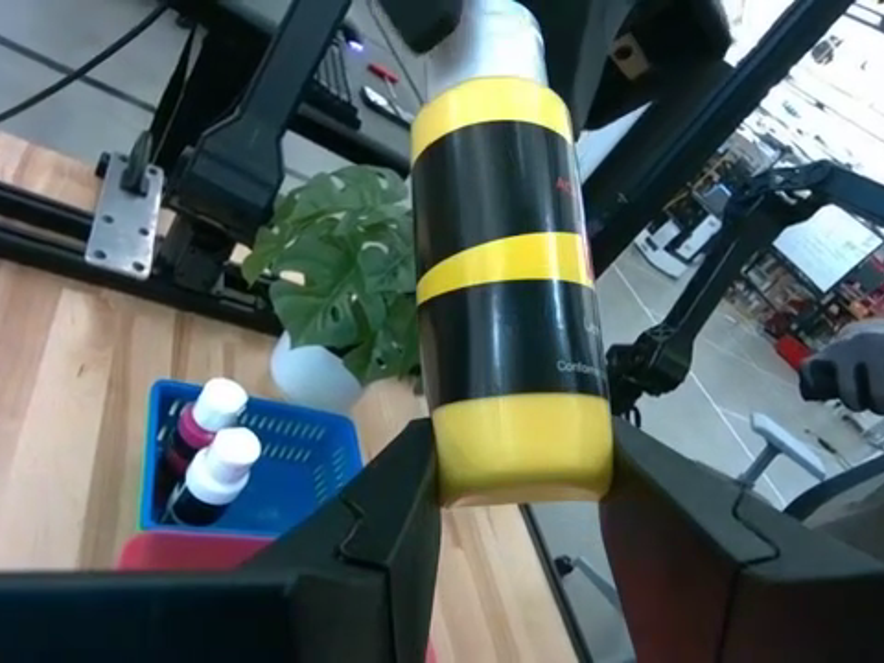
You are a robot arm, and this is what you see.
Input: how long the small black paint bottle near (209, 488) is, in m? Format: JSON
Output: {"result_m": 0.07}
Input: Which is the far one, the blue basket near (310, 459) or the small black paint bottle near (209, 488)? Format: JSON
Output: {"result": "blue basket"}
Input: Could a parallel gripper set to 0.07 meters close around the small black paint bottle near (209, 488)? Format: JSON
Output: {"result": true}
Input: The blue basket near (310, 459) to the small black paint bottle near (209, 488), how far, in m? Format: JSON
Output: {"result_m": 0.15}
